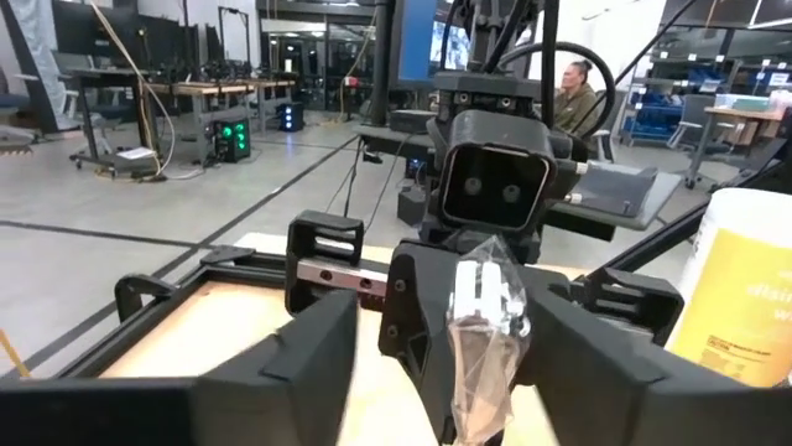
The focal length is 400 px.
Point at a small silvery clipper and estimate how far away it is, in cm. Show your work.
Pixel: (488, 322)
Endpoints: (453, 351), (524, 351)
Span in pixels = 524 − 453 = 71 px
Actual span ≈ 1.5 cm
Depth = focal length × actual span / span in pixels = 400 × 1.5 / 71 = 8.5 cm
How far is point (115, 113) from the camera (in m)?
4.14
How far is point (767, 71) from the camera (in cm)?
513.1
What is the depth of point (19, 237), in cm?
252.3
